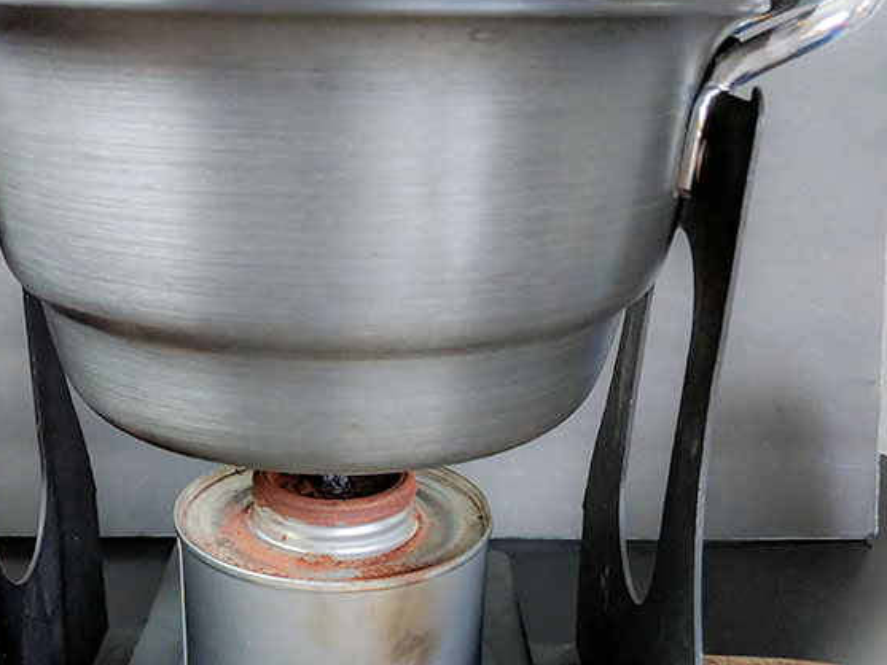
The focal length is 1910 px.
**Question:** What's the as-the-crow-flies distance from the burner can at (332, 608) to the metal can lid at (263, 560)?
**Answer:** 2.5 cm

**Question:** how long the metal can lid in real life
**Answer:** 8.5 cm

